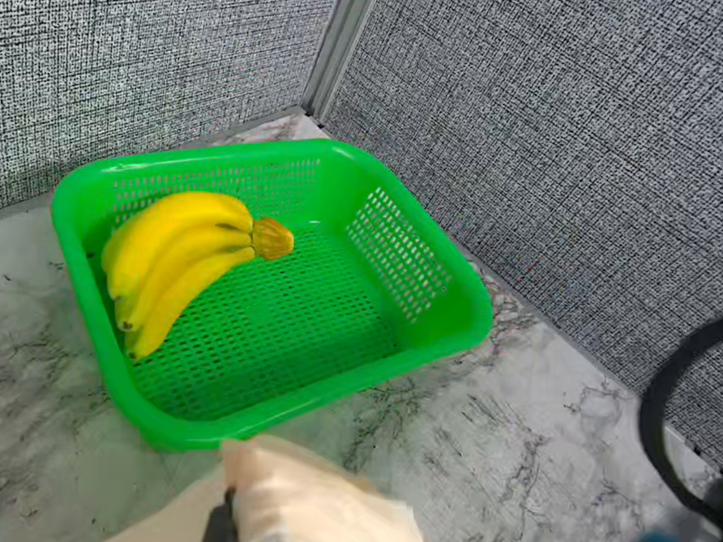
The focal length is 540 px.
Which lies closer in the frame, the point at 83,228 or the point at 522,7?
the point at 83,228

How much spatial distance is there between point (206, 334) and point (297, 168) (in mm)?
205

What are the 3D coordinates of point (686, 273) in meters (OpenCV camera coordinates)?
(0.352, -0.004, 0.728)

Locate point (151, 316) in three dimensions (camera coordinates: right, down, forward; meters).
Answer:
(-0.173, 0.036, 0.426)

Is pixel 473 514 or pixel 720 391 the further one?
pixel 720 391

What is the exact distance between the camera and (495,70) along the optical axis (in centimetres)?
73.5

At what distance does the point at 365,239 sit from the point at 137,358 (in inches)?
11.70

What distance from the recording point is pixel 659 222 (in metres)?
0.718

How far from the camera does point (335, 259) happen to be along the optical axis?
634 millimetres

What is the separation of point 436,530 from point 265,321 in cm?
21.8

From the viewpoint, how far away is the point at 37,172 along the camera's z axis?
511mm

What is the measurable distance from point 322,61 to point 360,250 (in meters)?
0.341

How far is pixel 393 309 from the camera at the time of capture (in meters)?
0.617

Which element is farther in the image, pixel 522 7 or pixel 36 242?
pixel 522 7

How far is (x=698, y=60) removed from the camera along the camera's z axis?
0.638 metres

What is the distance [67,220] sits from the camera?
38.9cm

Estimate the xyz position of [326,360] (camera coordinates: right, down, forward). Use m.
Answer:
(-0.039, 0.079, 0.542)

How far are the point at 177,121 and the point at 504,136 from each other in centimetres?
42.4

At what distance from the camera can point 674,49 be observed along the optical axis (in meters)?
0.644

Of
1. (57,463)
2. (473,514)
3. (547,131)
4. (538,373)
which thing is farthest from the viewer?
(547,131)

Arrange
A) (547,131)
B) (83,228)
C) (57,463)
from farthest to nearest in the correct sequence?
(547,131) > (83,228) > (57,463)

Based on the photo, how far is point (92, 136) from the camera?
545 mm

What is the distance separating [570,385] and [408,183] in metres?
0.326
